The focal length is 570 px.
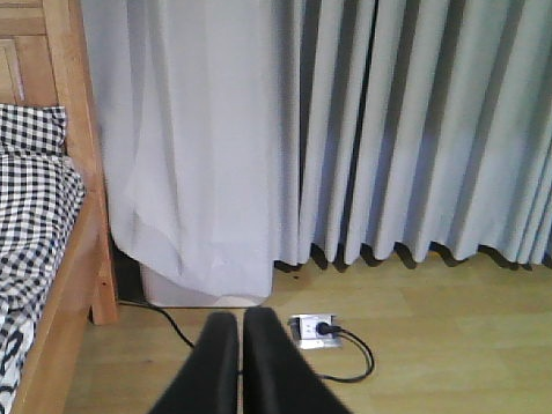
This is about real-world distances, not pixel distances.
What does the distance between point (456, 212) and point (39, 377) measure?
1275mm

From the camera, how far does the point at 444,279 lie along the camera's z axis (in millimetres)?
1739

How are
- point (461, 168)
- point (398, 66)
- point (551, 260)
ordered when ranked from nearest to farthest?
point (398, 66) → point (461, 168) → point (551, 260)

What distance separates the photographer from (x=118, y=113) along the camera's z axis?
1.302 meters

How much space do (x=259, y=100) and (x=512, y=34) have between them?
650 mm

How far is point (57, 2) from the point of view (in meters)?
1.079

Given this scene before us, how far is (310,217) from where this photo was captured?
162.6 cm

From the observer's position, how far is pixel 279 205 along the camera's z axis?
1586 millimetres

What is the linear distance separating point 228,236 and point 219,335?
4.373ft

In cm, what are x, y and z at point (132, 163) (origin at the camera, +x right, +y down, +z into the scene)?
(-33.9, -10.3, 134.0)

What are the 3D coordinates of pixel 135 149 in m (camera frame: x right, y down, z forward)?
(-0.329, -0.135, 1.333)

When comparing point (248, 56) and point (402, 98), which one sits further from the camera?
point (402, 98)

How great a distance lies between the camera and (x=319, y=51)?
138.6 centimetres

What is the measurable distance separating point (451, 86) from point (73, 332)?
3.504 feet

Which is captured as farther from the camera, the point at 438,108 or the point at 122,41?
the point at 438,108

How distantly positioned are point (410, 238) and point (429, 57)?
55.8cm

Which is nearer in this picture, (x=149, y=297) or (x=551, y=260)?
(x=149, y=297)

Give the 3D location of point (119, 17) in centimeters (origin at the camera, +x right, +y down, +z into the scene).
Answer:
(-34.1, -41.4, 124.0)

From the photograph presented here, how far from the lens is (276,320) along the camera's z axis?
0.367ft

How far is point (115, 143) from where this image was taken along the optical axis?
1316mm

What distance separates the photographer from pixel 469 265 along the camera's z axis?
5.924 ft

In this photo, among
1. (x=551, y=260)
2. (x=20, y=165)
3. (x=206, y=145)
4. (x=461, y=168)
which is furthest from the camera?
(x=551, y=260)

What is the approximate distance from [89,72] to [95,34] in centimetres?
9.6
